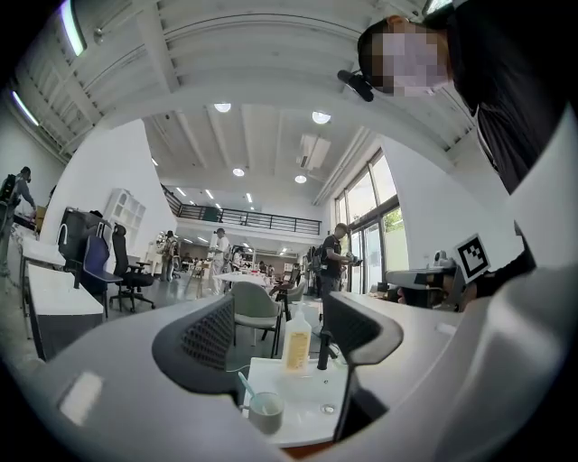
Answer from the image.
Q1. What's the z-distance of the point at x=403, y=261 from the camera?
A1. 2.46 meters

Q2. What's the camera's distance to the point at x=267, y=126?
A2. 4.73 meters

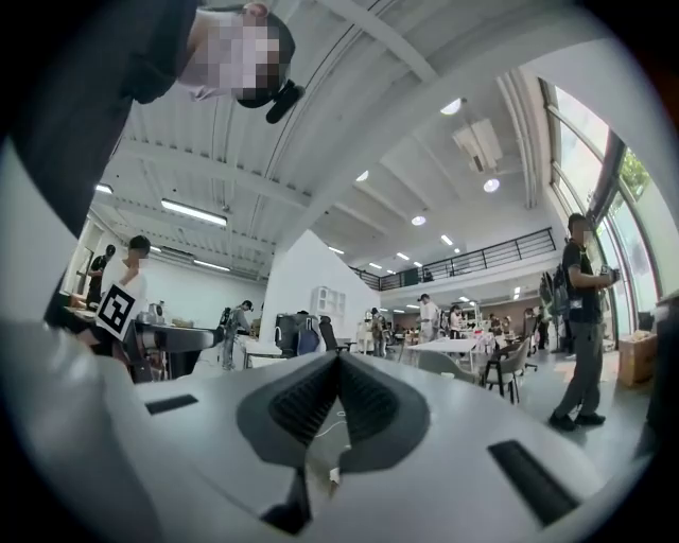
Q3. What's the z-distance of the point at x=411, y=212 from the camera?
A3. 7.08 meters

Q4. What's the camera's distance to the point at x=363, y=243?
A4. 9.59 meters

